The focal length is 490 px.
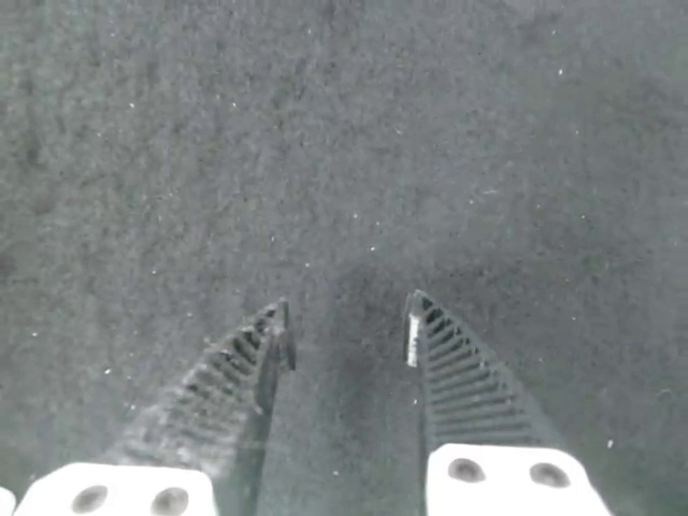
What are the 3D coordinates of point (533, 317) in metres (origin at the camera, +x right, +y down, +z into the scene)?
(0.060, 0.020, 0.150)

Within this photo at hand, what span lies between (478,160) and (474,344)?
6.8cm

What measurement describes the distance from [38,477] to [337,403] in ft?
0.299

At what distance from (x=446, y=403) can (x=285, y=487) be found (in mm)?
75

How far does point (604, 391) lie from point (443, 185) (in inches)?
3.11

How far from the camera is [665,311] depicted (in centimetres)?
15.0

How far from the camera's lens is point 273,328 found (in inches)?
4.51

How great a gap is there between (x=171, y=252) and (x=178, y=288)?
0.038 ft

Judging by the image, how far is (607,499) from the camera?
145 mm

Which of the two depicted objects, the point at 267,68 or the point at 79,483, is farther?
the point at 267,68

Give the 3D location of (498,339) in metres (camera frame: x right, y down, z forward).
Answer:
(0.049, 0.027, 0.149)

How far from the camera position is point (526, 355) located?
0.149m

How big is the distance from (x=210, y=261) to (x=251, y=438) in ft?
0.230

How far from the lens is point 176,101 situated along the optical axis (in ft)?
0.506

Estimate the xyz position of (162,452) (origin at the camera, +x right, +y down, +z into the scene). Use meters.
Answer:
(-0.029, 0.033, 0.081)

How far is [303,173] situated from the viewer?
0.153 metres

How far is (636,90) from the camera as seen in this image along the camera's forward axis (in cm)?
15.6

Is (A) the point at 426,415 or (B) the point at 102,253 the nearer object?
(A) the point at 426,415

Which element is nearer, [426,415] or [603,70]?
[426,415]

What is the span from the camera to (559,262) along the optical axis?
15.1 cm

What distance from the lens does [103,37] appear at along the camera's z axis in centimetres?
15.6
